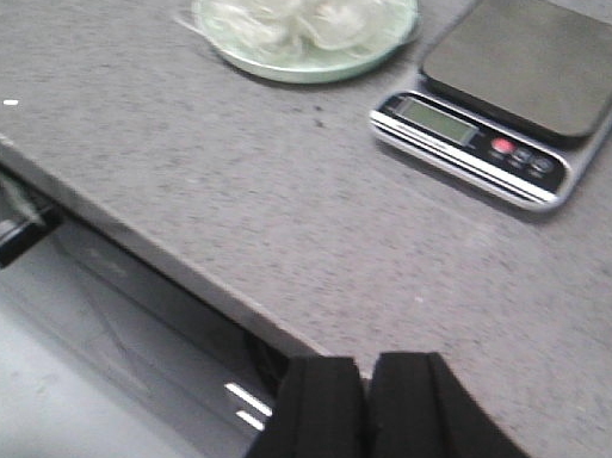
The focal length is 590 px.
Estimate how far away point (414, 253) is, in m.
0.374
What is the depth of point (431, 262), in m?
0.371
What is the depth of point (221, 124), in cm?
43.6
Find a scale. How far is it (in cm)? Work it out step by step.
Pixel: (512, 104)
Edges: (430, 49), (605, 136)
Apparent size = sqrt((605 - 430)**2 + (136 - 49)**2) = 195 px
Real size ~ 14.1 cm
Depth = focal length * real size / apparent size = 590 * 14.1 / 195 = 42.7 cm
